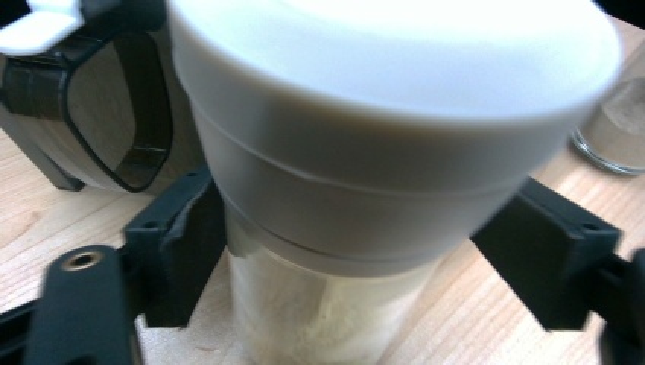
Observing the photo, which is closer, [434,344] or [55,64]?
[55,64]

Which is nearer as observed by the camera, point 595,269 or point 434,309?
point 595,269

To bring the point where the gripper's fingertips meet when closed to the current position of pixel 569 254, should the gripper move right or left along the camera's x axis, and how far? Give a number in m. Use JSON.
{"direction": "right", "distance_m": 0.039}

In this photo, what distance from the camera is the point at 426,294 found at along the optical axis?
0.147 meters

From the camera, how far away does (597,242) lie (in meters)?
0.065

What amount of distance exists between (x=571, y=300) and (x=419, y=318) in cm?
8.0

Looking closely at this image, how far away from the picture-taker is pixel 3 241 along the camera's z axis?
5.55 inches

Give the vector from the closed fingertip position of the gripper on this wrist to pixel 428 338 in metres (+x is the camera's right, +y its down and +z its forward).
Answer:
(0.033, 0.062, 0.023)

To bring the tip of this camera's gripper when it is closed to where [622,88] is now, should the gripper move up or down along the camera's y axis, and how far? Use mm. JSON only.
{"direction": "up", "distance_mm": 58}

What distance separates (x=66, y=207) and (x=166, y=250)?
12.7cm

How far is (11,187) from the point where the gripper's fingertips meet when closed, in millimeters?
165

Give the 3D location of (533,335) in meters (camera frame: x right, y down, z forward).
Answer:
(0.090, 0.065, 0.140)

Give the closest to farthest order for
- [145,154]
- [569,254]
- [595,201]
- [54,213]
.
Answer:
[569,254] → [145,154] → [54,213] → [595,201]

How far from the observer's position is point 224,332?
0.421 ft

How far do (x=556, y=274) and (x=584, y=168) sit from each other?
189mm

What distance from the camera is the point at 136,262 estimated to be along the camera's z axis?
0.214 ft

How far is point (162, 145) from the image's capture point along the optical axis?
0.124 meters

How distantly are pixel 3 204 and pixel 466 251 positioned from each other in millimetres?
220

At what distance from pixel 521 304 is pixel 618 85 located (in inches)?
6.06

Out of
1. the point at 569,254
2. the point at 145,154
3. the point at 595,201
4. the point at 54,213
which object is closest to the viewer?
the point at 569,254

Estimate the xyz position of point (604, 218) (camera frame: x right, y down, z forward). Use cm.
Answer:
(16.1, 2.0, 18.7)

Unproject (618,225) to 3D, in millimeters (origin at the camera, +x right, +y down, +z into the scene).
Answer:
(166, 24, 184)

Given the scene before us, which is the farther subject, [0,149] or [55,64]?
[0,149]

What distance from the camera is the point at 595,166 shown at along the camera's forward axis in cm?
21.3

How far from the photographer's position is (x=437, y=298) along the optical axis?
0.146 meters

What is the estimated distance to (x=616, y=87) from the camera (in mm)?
200

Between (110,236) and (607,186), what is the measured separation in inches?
10.95
